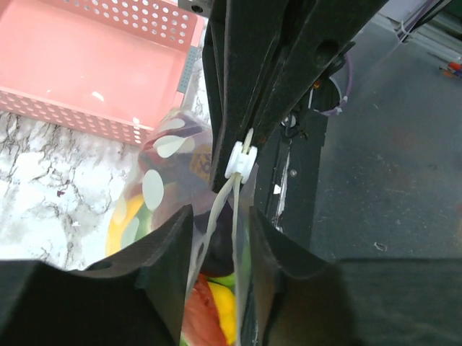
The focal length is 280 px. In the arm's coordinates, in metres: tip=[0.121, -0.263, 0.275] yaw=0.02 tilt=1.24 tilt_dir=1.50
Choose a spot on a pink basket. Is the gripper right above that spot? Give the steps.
Pink basket: pixel (94, 66)
Spot straight below the gripper: (176, 254)
Offset right in the picture ≈ -0.147 m
Offset up in the picture ≈ 0.273 m
Picture right, in the arm's axes = (cos(yaw), sin(yaw)) = (cos(0.02), sin(0.02)) = (1.000, 0.020)
Picture up, in the arm's axes = (-sin(yaw), cos(yaw)) = (-0.020, 1.000)
Move = offset right · picture right + offset up · picture up = -0.147 · (1.000, 0.020) + 0.273 · (-0.020, 1.000) = (-0.152, 0.270) m
Target = tip + move = (0.121, -0.263) + (-0.152, 0.270) = (-0.031, 0.007) m
Distance to move = √((-0.152)² + 0.270²) = 0.310 m
Lined up (within 0.02 m)? 0.310 ≥ 0.02, so no
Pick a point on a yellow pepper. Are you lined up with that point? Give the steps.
Yellow pepper: pixel (228, 309)
Spot straight below the gripper: (176, 254)
Offset right in the picture ≈ 0.031 m
Offset up in the picture ≈ -0.056 m
Picture right, in the arm's axes = (cos(yaw), sin(yaw)) = (cos(0.02), sin(0.02)) = (1.000, 0.020)
Picture up, in the arm's axes = (-sin(yaw), cos(yaw)) = (-0.020, 1.000)
Move = offset right · picture right + offset up · picture up = 0.031 · (1.000, 0.020) + (-0.056) · (-0.020, 1.000) = (0.032, -0.055) m
Target = tip + move = (0.121, -0.263) + (0.032, -0.055) = (0.153, -0.318) m
Distance to move = √(0.032² + (-0.055)²) = 0.064 m
Lined up (within 0.02 m)? 0.064 ≥ 0.02, so no
